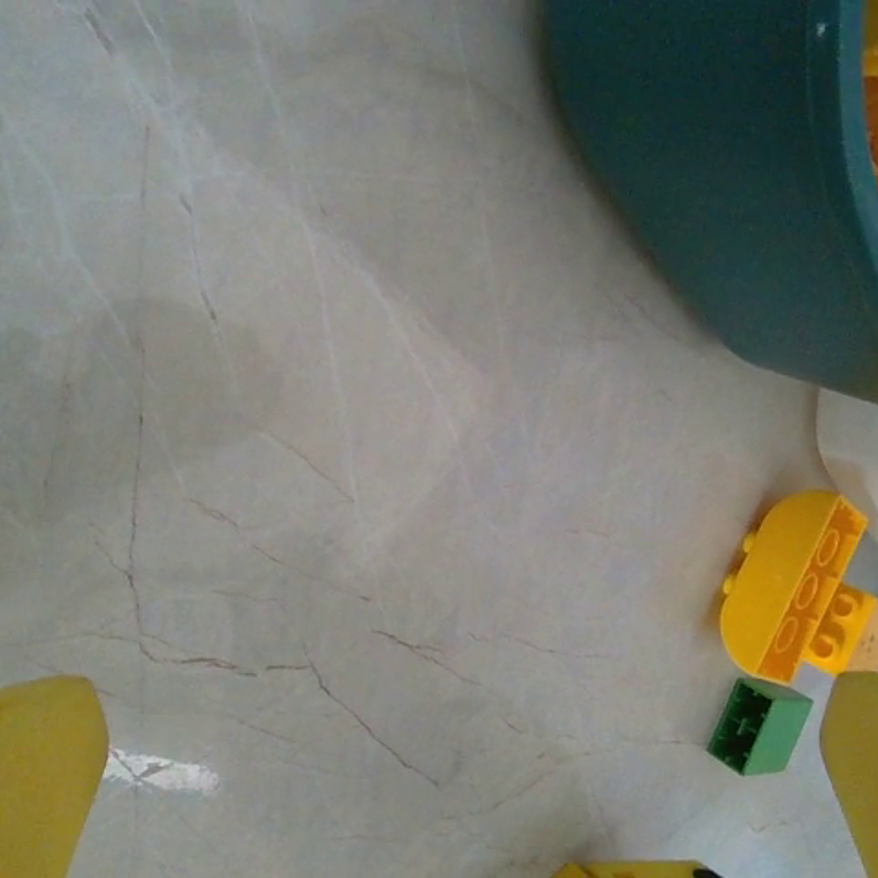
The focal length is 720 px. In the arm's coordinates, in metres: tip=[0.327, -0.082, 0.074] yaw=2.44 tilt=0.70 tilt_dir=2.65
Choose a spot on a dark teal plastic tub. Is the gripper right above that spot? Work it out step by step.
Dark teal plastic tub: at (716, 110)
Spot straight below the gripper: (269, 558)
Offset right in the image ≈ 0.055 m
Offset up in the image ≈ 0.076 m
Image right, in the arm's axes = (cos(yaw), sin(yaw)) = (cos(2.44), sin(2.44)) = (-0.764, 0.645)
Image up, in the arm's axes = (-sin(yaw), cos(yaw)) = (-0.645, -0.764)
Move = offset right · image right + offset up · image up = 0.055 · (-0.764, 0.645) + 0.076 · (-0.645, -0.764) = (-0.091, -0.023) m
New position = tip + move = (0.327, -0.082) + (-0.091, -0.023) = (0.236, -0.105) m
Length of the move = √((-0.091)² + (-0.023)²) = 0.094 m
Lined up (within 0.02 m)? 0.094 ≥ 0.02, so no
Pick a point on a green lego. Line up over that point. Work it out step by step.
Green lego: at (765, 714)
Spot straight below the gripper: (269, 558)
Offset right in the image ≈ 0.176 m
Offset up in the image ≈ -0.115 m
Image right, in the arm's axes = (cos(yaw), sin(yaw)) = (cos(2.44), sin(2.44)) = (-0.764, 0.645)
Image up, in the arm's axes = (-sin(yaw), cos(yaw)) = (-0.645, -0.764)
Move = offset right · image right + offset up · image up = 0.176 · (-0.764, 0.645) + (-0.115) · (-0.645, -0.764) = (-0.060, 0.201) m
New position = tip + move = (0.327, -0.082) + (-0.060, 0.201) = (0.267, 0.119) m
Length of the move = √((-0.060)² + 0.201²) = 0.210 m
Lined up already (within 0.02 m)? 0.210 ≥ 0.02, so no
